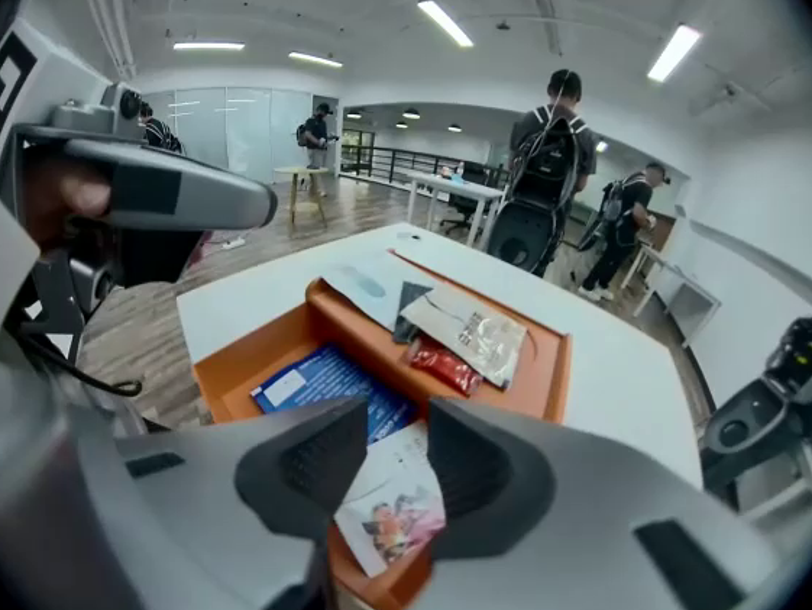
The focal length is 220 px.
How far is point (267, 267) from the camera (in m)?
0.364
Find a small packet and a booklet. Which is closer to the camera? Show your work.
Small packet: pixel (427, 354), depth ~ 16.0 cm
Booklet: pixel (324, 375), depth ~ 19.1 cm
Compare the depths: 16.0 < 19.1
Closer: small packet
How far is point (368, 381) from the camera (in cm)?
19.4
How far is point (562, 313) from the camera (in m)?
0.359
